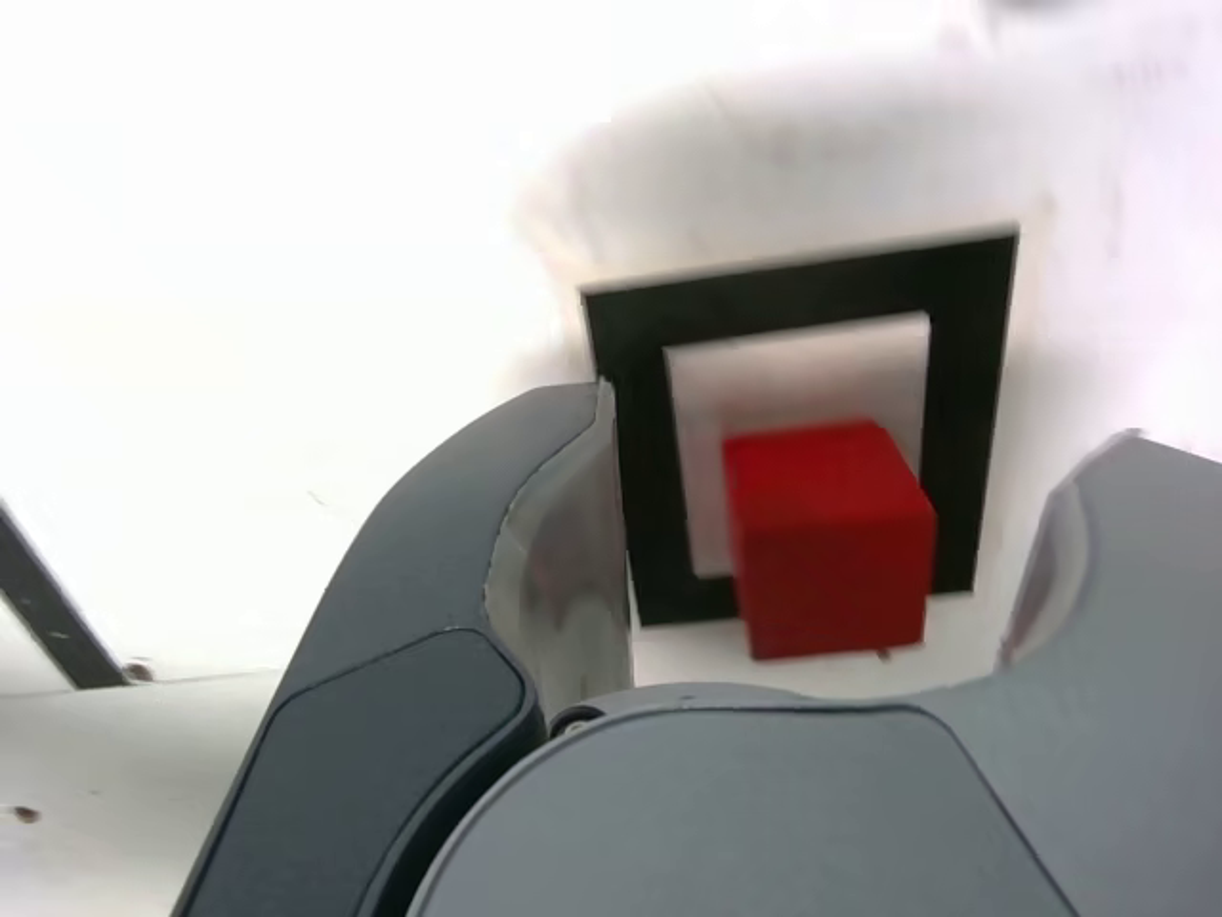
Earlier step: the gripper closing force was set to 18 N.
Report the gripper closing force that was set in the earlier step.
18 N
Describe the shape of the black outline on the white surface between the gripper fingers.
It is a roughly square frame with a white center.
Quick check: width of the red cube located at column 825, row 537, in centimeters? Tell me briefly.
Just about 4.3 centimeters.
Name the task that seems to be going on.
Picking up or placing a red cube
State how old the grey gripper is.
Can't tell from the photo
